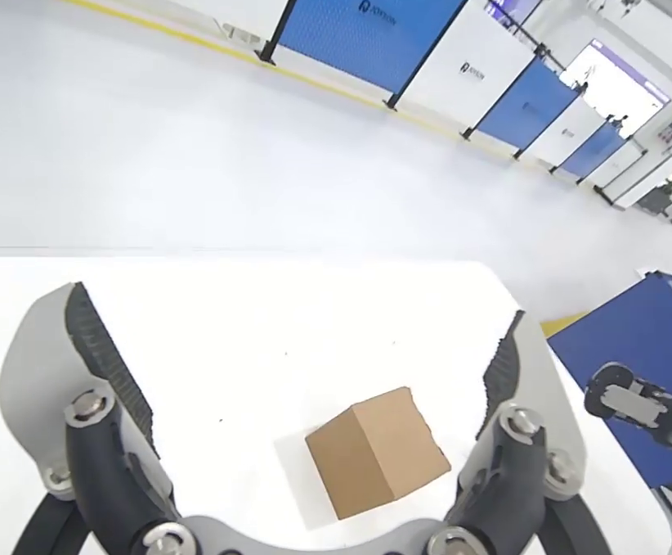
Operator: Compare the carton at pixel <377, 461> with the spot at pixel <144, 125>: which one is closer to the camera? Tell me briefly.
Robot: The carton at pixel <377, 461>.
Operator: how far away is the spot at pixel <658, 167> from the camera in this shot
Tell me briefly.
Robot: Depth: 17.8 ft.
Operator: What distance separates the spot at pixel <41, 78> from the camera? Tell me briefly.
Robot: Somewhere near 4.9 ft.
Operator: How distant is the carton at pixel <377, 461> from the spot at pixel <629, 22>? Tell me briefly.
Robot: Around 22.2 ft.
